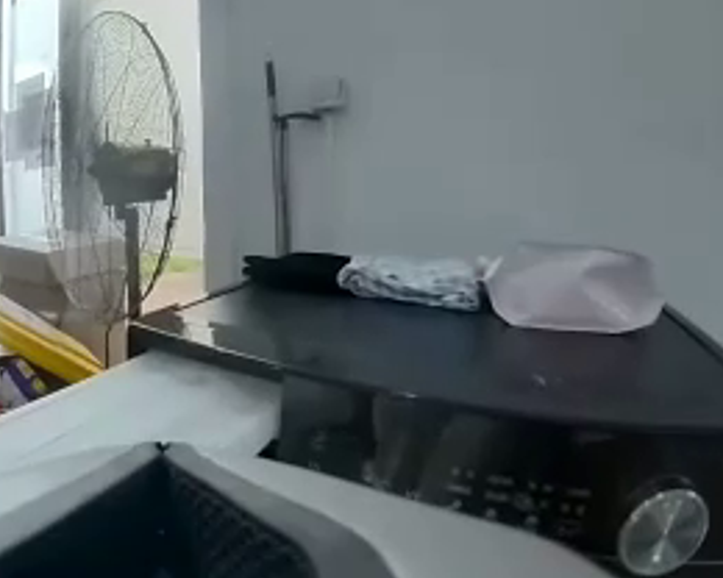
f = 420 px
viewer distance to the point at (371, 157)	1048 mm
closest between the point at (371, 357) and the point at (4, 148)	the point at (371, 357)
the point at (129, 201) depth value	928 mm
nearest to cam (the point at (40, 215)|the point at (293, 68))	the point at (293, 68)
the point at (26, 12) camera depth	1583 mm
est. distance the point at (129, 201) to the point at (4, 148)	1859 mm
